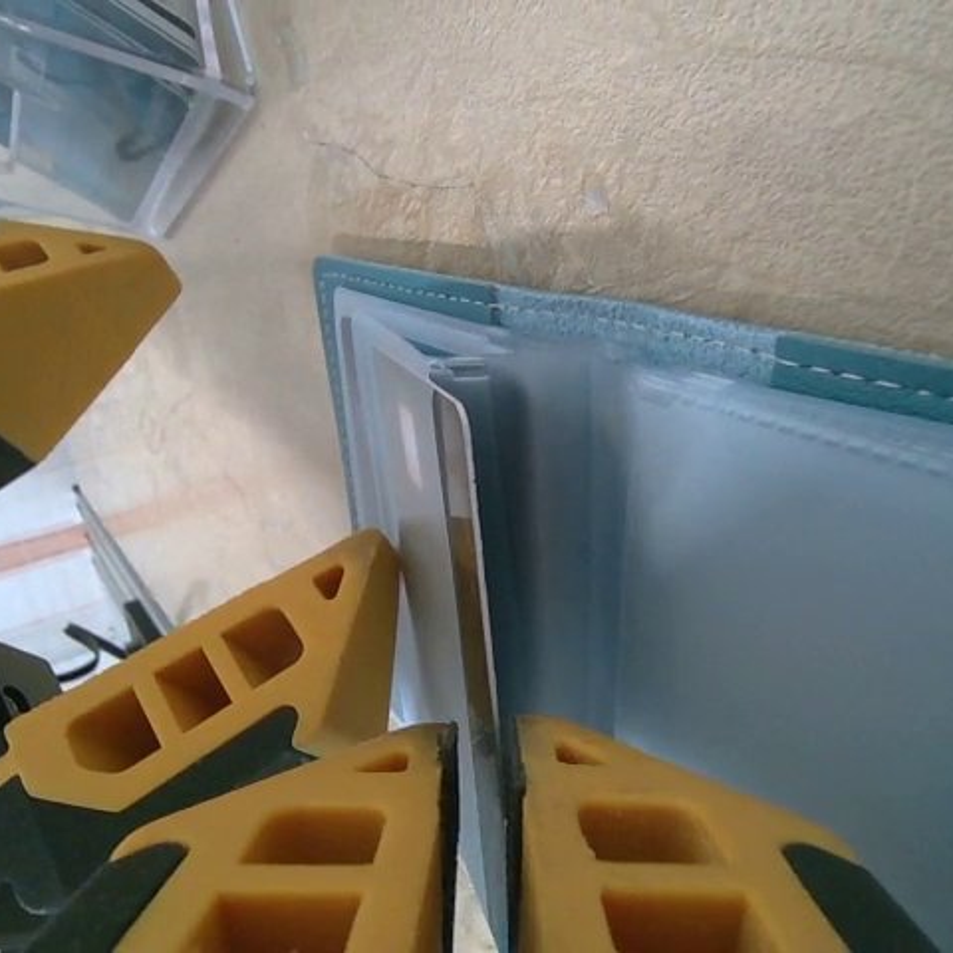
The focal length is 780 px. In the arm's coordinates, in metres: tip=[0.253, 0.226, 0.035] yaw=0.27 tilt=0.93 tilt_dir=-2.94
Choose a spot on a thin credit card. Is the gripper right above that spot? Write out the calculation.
Thin credit card: pixel (467, 539)
Where the gripper would land: (632, 674)
Gap right in the picture ≈ -0.017 m
Gap up in the picture ≈ 0.019 m
Picture right, in the arm's axes = (cos(yaw), sin(yaw)) = (cos(0.27), sin(0.27)) = (0.964, 0.267)
Picture up, in the arm's axes = (-sin(yaw), cos(yaw)) = (-0.267, 0.964)
Move = gap right * picture right + gap up * picture up = -0.017 * (0.964, 0.267) + 0.019 * (-0.267, 0.964) = (-0.021, 0.014) m
New position = tip + move = (0.253, 0.226) + (-0.021, 0.014) = (0.232, 0.240) m
Length of the move = sqrt((-0.021)^2 + 0.014^2) = 0.025 m
Lined up (within 0.02 m)? 0.025 >= 0.02, so no
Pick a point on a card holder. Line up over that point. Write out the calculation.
Card holder: pixel (922, 380)
Where the gripper would land: (632, 674)
Gap right in the picture ≈ 0.029 m
Gap up in the picture ≈ 0.049 m
Picture right, in the arm's axes = (cos(yaw), sin(yaw)) = (cos(0.27), sin(0.27)) = (0.964, 0.267)
Picture up, in the arm's axes = (-sin(yaw), cos(yaw)) = (-0.267, 0.964)
Move = gap right * picture right + gap up * picture up = 0.029 * (0.964, 0.267) + 0.049 * (-0.267, 0.964) = (0.015, 0.055) m
New position = tip + move = (0.253, 0.226) + (0.015, 0.055) = (0.268, 0.281) m
Length of the move = sqrt(0.015^2 + 0.055^2) = 0.057 m
Lined up before moving (within 0.02 m)? 0.057 >= 0.02, so no
